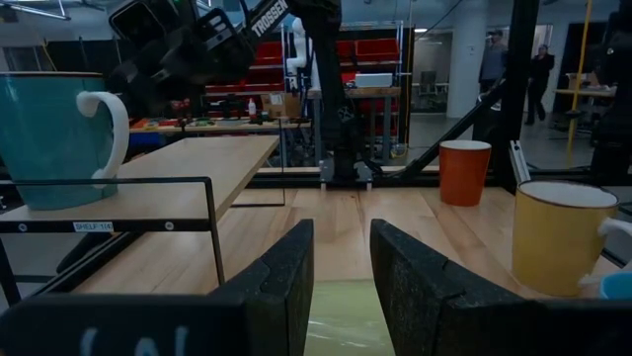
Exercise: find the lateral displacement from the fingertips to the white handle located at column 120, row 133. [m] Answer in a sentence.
Seen from the wrist camera, the white handle located at column 120, row 133 is offset from the fingertips by 0.188m left.
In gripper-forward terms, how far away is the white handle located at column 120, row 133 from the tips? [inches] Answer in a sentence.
The along-axis distance from the fingertips to the white handle located at column 120, row 133 works out to 7.3in.
